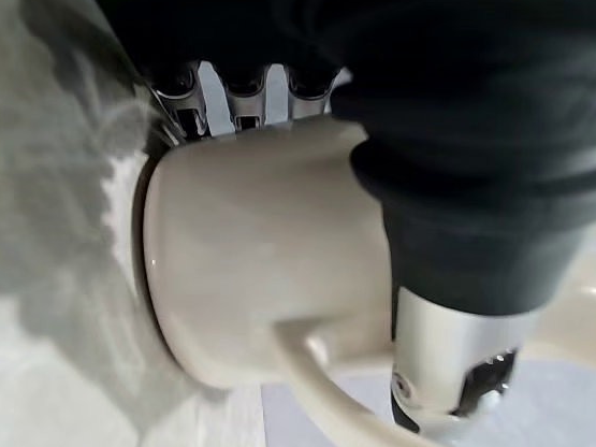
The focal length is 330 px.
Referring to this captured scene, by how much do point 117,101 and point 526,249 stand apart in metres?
0.093

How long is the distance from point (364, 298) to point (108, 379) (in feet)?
0.193

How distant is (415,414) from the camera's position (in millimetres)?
78

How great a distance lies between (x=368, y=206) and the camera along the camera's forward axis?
85mm

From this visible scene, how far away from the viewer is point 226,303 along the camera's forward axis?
0.295ft

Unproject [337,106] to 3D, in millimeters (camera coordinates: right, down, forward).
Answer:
(7, -22, 65)

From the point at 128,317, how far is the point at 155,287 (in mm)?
17

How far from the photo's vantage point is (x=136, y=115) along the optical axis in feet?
0.316

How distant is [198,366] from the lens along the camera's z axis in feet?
0.314

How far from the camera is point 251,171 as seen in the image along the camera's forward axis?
9.7 centimetres

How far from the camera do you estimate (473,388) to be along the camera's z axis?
0.071 meters

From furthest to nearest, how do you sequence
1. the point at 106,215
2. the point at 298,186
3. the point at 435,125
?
the point at 298,186 → the point at 106,215 → the point at 435,125

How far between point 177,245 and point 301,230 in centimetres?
3.4

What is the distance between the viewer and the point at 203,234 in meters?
0.092

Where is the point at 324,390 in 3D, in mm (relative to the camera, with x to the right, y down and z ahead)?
(6, 40, 78)

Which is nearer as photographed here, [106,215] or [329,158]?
[106,215]

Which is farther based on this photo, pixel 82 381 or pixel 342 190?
pixel 342 190
